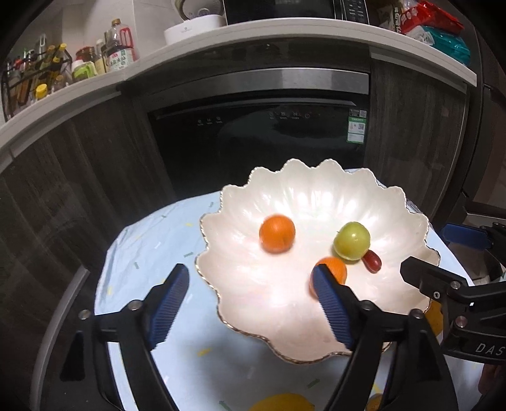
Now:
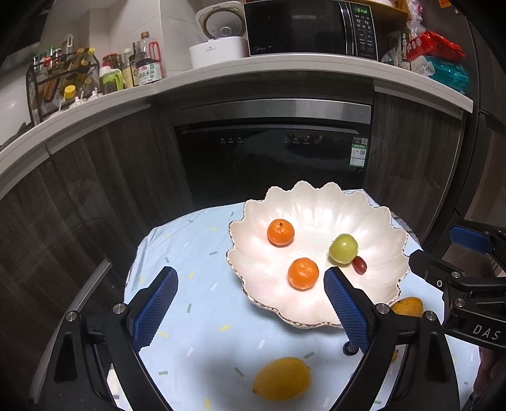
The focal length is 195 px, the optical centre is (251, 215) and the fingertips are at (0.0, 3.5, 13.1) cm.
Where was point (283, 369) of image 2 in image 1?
[280, 409]
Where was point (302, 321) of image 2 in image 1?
[303, 356]
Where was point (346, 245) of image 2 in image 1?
[355, 236]
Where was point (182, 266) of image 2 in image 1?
[153, 272]
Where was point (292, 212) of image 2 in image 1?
[283, 198]
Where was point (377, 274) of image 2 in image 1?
[394, 273]
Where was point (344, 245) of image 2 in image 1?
[354, 237]
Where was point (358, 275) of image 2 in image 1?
[370, 275]
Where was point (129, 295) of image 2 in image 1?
[97, 308]
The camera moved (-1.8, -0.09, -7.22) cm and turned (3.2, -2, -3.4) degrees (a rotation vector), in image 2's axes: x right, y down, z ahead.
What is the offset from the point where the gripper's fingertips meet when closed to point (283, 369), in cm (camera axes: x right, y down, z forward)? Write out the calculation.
Match in image 1: (280, 409)
Lens distortion: too large to triangulate
Depth ≈ 14.8 cm
Right of the camera ≈ 3.3 cm
Down from the camera ≈ 15.6 cm
From the fingertips = (right, down, depth) − fingertips = (3.3, 15.6, 14.8) − (0.0, 3.5, 13.1) = (3.3, 12.1, 1.7) cm
If I closed now, would that point be between the fingertips? no
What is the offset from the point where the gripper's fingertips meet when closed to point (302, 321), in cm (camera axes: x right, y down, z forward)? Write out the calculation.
Match in image 1: (303, 356)
Lens distortion: too large to triangulate
Depth ≈ 18.9 cm
Right of the camera ≈ 5.8 cm
Down from the camera ≈ 11.9 cm
From the fingertips = (right, down, depth) − fingertips = (5.8, 11.9, 18.9) − (0.0, 3.5, 13.1) = (5.8, 8.4, 5.8) cm
If I closed now, would that point be between the fingertips? no
